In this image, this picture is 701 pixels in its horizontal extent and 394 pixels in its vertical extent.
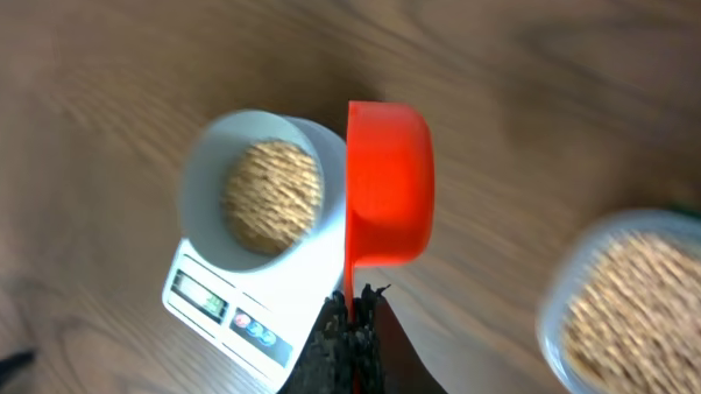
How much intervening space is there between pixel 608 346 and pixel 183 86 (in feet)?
1.418

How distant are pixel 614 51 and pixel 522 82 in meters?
0.067

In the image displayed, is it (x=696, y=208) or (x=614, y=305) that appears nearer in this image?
(x=614, y=305)

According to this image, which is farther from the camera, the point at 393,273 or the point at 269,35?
the point at 269,35

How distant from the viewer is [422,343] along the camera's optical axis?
307 millimetres

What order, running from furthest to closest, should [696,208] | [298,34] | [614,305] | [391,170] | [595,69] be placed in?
1. [298,34]
2. [595,69]
3. [696,208]
4. [614,305]
5. [391,170]

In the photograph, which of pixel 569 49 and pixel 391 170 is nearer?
pixel 391 170

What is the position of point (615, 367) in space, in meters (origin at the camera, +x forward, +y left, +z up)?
(0.219, -0.153, -0.098)

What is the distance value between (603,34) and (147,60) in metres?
0.450

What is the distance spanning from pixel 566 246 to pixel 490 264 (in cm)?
5.6

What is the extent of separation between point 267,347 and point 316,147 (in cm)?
17.8

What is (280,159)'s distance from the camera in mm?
305

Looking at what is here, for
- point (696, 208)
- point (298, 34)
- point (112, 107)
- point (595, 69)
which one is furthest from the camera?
point (112, 107)

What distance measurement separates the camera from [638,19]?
11.22 inches

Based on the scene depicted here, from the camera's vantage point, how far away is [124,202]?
41.3cm

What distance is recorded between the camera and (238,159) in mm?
320

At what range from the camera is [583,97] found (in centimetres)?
29.1

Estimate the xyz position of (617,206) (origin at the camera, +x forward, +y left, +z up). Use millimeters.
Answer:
(277, -195, -7)

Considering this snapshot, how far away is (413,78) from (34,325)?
1.666 feet

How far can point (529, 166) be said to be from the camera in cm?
29.7

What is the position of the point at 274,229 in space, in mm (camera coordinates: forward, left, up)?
(303, 61, -26)

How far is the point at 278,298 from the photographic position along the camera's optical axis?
0.323 m

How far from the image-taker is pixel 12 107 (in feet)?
1.593
